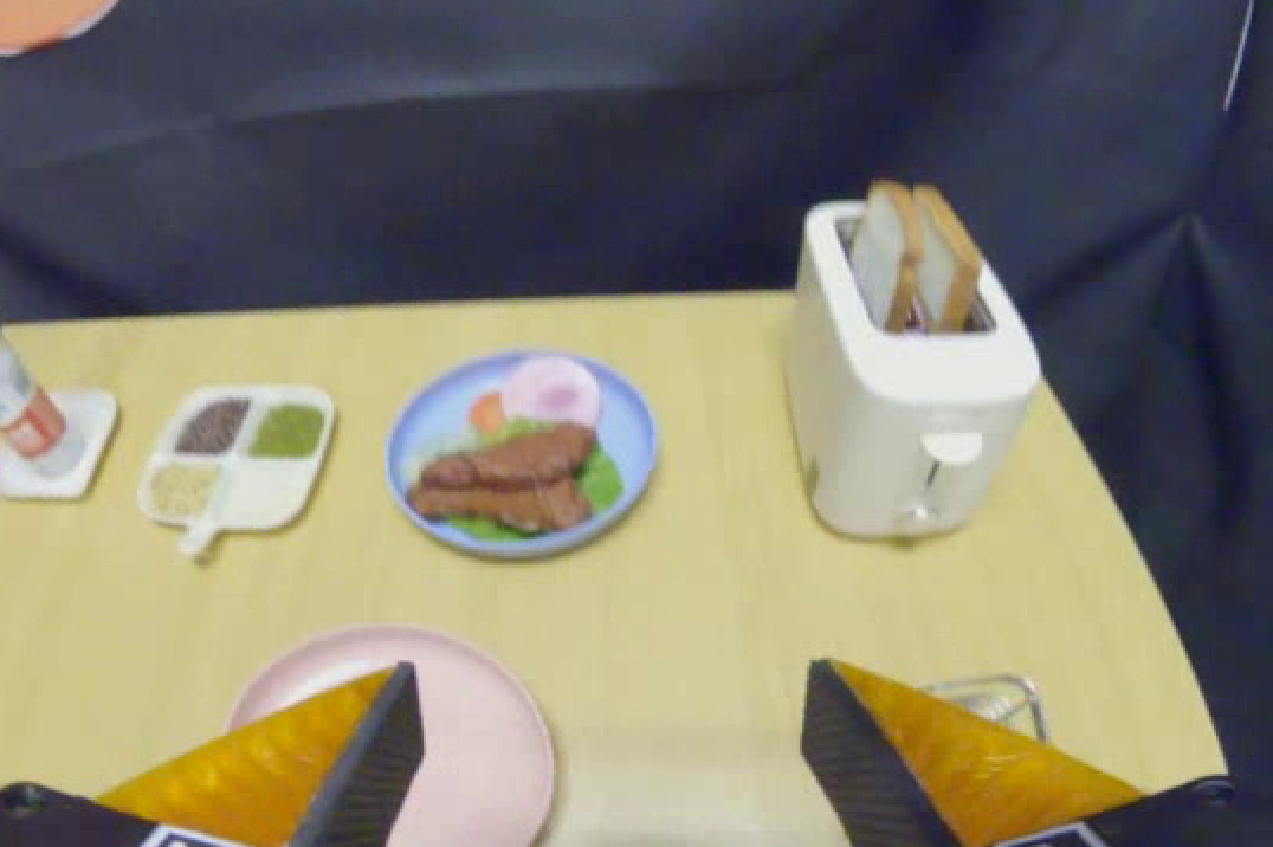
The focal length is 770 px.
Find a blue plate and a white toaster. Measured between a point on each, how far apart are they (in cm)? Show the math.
Blue plate: pixel (436, 429), depth ≈ 59.0 cm
White toaster: pixel (909, 401), depth ≈ 41.3 cm
Gap across the image ≈ 31.4 cm
Depth gap = 59.0 − 41.3 = 17.7 cm
Distance = √(gap across the image² + depth gap²) = √(31.4² + 17.7²) = 36.0 cm
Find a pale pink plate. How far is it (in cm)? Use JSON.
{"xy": [469, 826], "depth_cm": 34.2}
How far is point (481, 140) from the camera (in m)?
0.744
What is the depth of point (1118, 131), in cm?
75.4
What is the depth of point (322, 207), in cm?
77.6
